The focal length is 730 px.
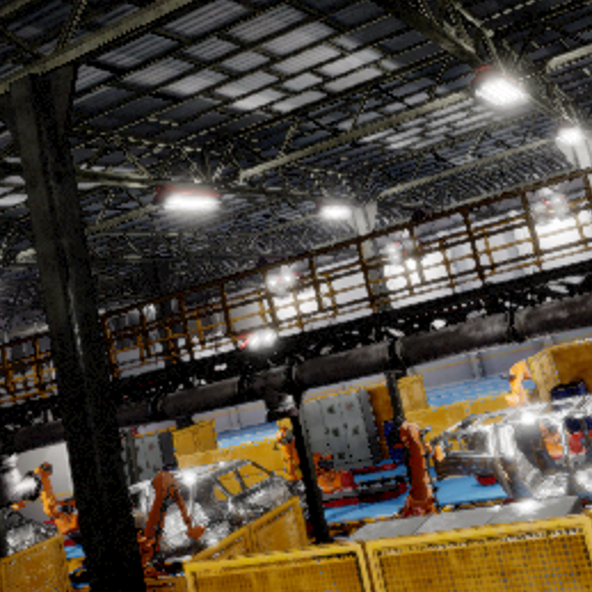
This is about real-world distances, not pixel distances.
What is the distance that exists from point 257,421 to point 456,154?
25.6 meters

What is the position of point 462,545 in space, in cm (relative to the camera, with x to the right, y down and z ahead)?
(140, 197, 610)

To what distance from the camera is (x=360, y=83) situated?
50.9 feet

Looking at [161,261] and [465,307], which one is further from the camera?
[161,261]

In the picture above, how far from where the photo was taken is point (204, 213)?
26.3 metres

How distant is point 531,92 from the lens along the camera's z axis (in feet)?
49.9

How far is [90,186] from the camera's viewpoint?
64.8 ft

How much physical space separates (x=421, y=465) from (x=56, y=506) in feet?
49.7

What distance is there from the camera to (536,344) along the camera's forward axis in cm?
3632

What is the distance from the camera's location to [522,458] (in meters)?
14.0

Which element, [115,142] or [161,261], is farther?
[161,261]

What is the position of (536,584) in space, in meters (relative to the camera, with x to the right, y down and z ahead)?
(1.93, 2.23, 5.89)

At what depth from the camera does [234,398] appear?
532 inches

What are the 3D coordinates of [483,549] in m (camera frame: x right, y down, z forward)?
(1.54, 1.99, 6.01)

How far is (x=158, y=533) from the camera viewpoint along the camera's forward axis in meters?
14.6

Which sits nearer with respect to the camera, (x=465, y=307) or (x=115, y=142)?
(x=465, y=307)

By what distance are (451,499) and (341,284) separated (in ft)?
86.6

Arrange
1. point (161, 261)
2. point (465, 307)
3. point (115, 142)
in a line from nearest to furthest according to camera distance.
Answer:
point (465, 307), point (115, 142), point (161, 261)

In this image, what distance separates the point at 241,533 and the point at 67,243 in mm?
3963

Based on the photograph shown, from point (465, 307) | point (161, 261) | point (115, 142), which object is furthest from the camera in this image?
point (161, 261)

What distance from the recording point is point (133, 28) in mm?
8671

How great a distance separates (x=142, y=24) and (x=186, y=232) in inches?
776

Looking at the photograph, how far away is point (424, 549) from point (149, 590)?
5539mm
